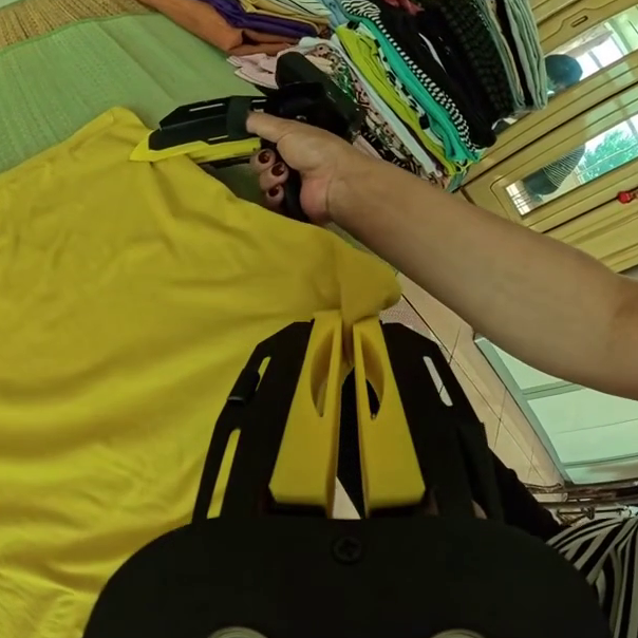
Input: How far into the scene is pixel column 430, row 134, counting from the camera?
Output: 0.814 meters
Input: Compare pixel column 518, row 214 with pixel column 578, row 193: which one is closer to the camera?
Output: pixel column 578, row 193
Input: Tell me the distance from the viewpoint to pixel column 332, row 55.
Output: 0.718 meters
